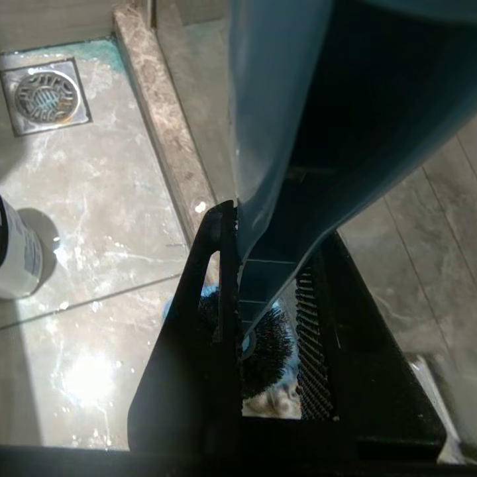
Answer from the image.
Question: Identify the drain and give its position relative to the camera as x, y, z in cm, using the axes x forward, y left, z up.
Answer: (50.5, 20.7, 17.1)

